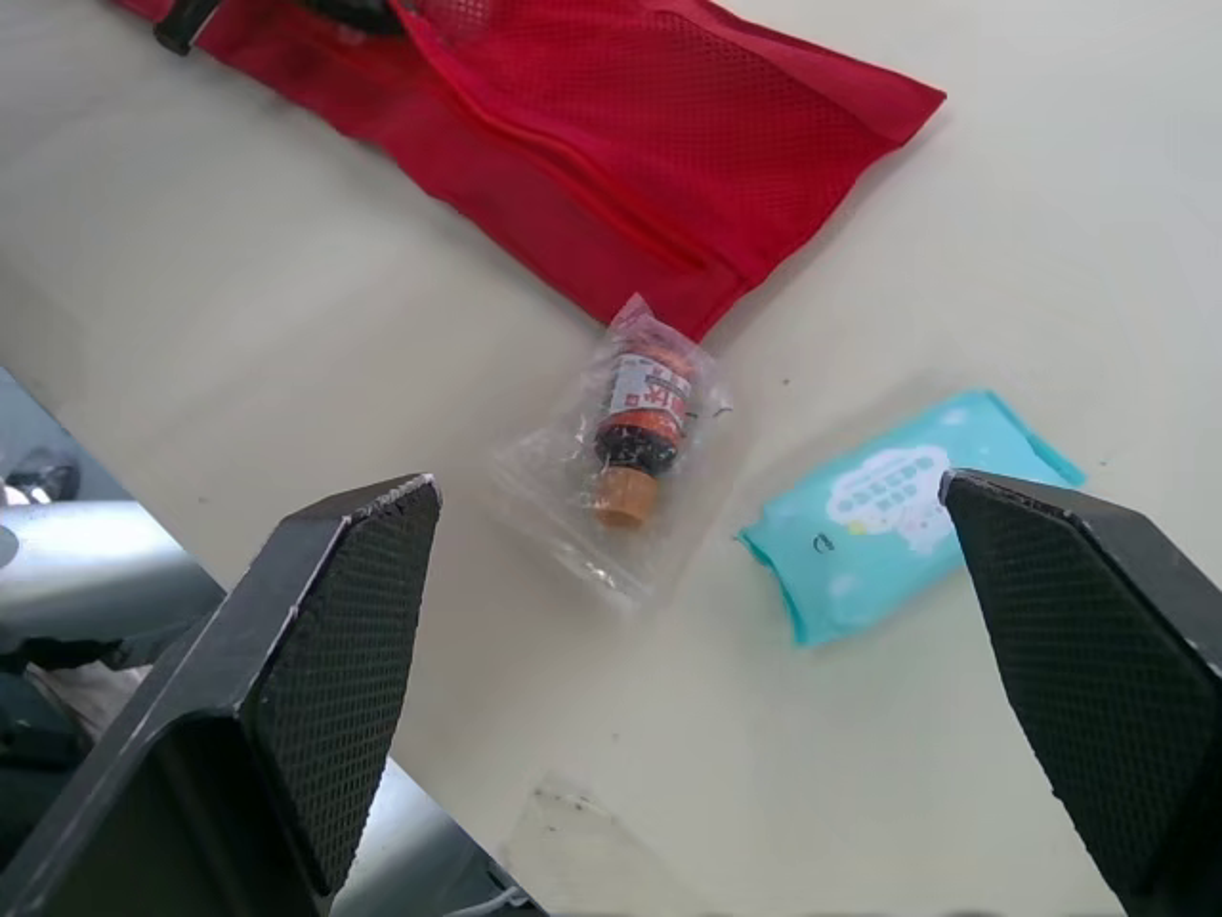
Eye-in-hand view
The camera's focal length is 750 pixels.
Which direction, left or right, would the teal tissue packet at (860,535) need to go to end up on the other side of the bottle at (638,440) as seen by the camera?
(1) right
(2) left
2
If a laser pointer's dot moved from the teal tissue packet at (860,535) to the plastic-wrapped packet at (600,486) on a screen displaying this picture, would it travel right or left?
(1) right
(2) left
2
